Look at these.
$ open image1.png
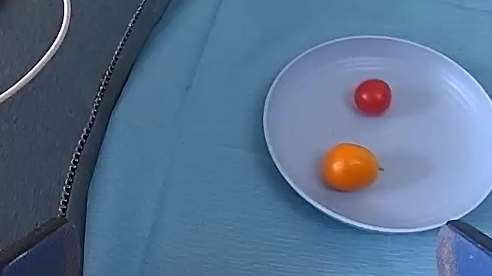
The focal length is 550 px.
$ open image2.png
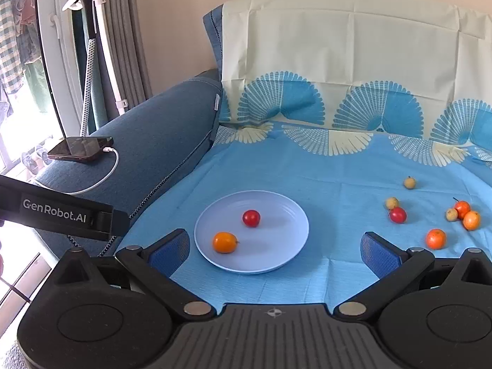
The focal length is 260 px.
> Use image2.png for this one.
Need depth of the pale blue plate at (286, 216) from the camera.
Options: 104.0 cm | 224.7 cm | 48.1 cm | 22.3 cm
48.1 cm
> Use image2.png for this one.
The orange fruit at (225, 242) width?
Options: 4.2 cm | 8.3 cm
4.2 cm
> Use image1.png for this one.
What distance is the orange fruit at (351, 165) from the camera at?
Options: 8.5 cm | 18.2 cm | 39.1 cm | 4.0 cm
39.1 cm
